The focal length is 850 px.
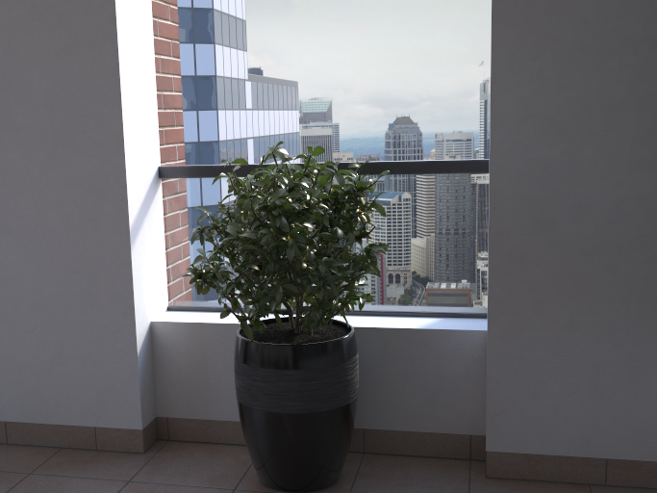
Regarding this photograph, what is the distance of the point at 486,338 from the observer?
123 inches

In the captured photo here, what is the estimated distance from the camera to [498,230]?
9.56 feet

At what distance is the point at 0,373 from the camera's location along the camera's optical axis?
3.34 m

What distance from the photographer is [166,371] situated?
338 cm

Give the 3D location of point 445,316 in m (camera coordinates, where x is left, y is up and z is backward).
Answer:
(-0.45, -0.27, -3.33)

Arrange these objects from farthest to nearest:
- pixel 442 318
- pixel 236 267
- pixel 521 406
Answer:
pixel 442 318 > pixel 521 406 > pixel 236 267

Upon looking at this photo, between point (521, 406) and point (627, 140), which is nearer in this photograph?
point (627, 140)

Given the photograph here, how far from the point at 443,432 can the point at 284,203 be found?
1193 millimetres

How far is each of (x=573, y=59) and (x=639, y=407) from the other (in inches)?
46.0

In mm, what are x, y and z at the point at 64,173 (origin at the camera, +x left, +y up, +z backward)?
(992, 274, -3163)

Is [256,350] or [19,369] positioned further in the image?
[19,369]

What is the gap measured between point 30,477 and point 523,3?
238 cm

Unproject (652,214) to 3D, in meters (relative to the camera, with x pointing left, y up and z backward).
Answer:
(-1.03, 0.10, -2.82)

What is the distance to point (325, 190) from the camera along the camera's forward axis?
2832 mm

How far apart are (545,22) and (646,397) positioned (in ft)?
4.17

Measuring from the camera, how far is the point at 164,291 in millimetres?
3506

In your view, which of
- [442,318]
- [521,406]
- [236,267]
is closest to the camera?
[236,267]

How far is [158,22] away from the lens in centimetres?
344

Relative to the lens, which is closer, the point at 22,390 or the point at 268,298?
the point at 268,298

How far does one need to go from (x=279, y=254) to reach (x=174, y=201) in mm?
802

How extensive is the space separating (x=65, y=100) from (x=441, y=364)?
5.56 feet

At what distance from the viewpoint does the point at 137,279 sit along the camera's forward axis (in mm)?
3218

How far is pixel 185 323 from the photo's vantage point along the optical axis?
10.9ft
